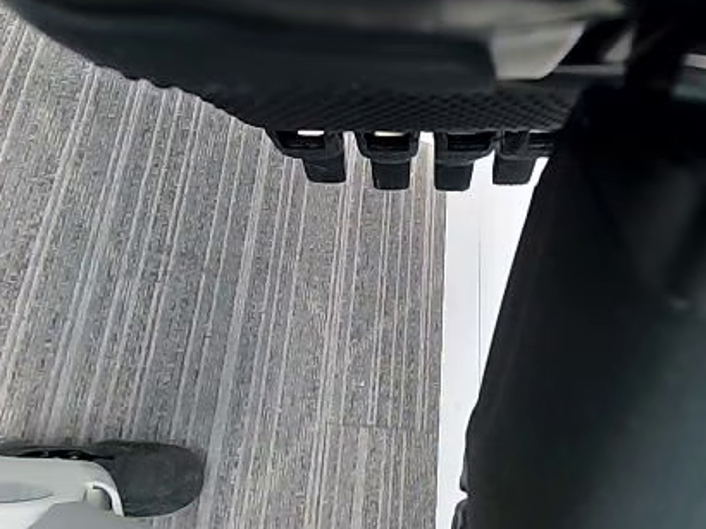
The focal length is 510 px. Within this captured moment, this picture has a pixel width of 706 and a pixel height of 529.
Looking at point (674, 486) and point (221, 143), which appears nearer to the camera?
point (674, 486)

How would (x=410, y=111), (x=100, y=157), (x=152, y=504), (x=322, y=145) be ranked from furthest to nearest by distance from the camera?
1. (x=100, y=157)
2. (x=152, y=504)
3. (x=322, y=145)
4. (x=410, y=111)

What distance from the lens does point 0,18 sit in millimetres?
628

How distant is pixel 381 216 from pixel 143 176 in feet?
0.993

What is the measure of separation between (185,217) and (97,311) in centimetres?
13.9

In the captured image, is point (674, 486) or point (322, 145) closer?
point (674, 486)

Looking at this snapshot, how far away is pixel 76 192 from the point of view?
0.604 m

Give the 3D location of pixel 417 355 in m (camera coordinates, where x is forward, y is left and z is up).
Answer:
(0.695, -0.089, -0.124)

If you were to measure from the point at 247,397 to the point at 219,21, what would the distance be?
1.930ft

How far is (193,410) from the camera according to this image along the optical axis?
1.915 feet

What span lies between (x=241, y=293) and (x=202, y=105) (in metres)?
0.248

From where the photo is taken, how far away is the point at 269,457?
1.953 ft

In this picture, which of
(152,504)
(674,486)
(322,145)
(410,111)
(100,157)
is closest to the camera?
(674,486)

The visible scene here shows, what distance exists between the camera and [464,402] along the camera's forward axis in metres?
0.633

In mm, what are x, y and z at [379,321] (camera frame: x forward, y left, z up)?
(689, -37, -76)

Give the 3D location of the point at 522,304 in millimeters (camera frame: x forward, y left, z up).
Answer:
(51, -17, -4)

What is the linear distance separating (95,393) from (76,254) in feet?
0.491

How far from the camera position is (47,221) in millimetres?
587

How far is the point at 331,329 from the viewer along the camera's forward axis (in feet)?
2.173

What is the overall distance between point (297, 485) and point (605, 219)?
617 mm

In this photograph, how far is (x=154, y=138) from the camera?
650 mm

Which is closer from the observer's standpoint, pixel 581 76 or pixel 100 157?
pixel 581 76

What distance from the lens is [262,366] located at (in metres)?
0.621
